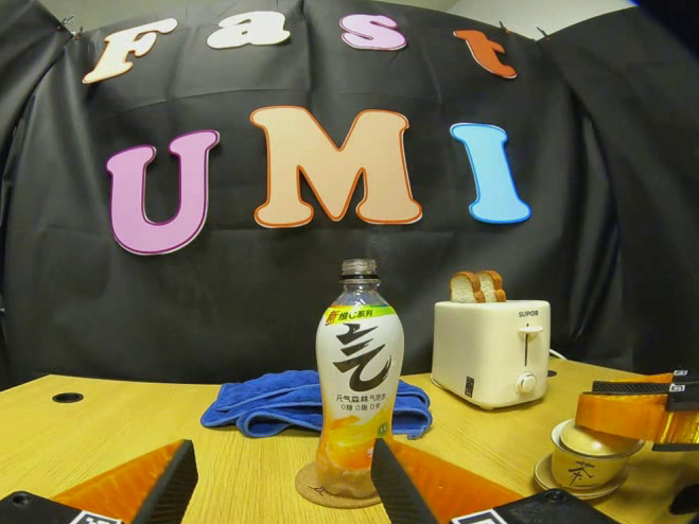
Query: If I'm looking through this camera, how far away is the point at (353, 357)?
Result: About 21.4 centimetres from the camera.
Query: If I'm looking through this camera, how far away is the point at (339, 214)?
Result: About 74.5 centimetres from the camera.
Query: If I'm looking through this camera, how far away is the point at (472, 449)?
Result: About 29.3 centimetres from the camera.
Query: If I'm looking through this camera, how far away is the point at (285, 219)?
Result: About 72.5 centimetres from the camera.
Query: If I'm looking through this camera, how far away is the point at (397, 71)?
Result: About 84.9 centimetres from the camera.
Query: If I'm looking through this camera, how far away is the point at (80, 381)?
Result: About 47.4 centimetres from the camera.
